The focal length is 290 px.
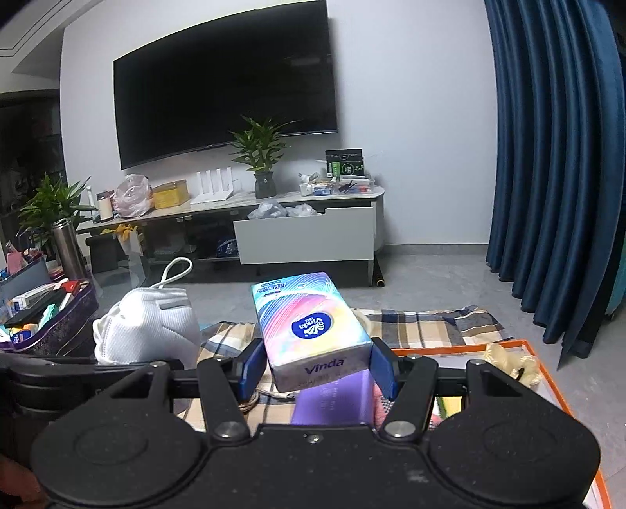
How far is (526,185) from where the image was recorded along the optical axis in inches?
43.73

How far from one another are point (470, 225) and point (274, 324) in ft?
6.078

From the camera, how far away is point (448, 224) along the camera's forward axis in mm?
1675

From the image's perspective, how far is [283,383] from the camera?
0.406 feet

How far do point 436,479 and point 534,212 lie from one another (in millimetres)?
1411

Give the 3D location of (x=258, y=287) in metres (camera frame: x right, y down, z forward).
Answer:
(-0.034, 0.009, 0.169)

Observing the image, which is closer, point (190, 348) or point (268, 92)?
point (190, 348)

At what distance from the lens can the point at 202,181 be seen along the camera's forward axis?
1.614 meters

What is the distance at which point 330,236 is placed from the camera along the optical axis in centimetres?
125.8

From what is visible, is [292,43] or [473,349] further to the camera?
[292,43]

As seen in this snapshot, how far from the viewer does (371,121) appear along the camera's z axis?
144.7 centimetres

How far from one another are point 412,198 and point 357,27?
1107 mm

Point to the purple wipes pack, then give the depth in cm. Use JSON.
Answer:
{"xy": [333, 399], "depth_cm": 24.8}

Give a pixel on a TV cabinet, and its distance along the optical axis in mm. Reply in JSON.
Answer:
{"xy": [305, 231], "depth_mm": 1254}

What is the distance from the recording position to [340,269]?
167.2 cm

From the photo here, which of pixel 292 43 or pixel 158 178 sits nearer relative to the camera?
pixel 292 43

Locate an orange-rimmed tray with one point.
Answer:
[555,389]

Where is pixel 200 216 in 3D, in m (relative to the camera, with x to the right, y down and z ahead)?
(-0.603, -0.295, 1.407)

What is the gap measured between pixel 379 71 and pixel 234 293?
4.883 ft

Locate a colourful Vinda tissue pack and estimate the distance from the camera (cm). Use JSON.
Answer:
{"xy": [309, 329], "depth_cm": 13.5}

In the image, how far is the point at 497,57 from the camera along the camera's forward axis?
988 millimetres
